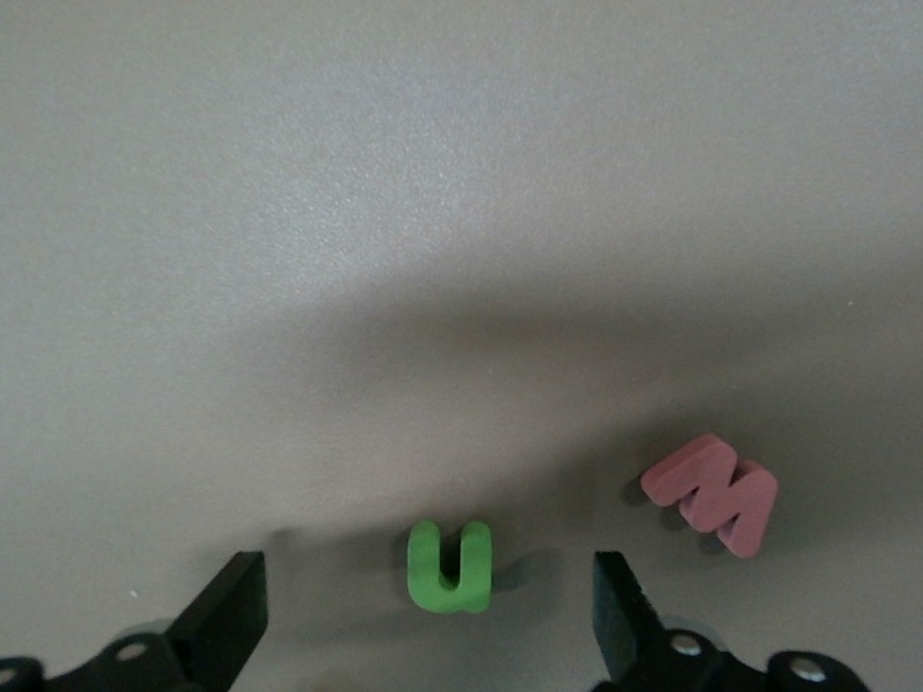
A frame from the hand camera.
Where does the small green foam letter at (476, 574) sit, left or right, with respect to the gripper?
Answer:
Right
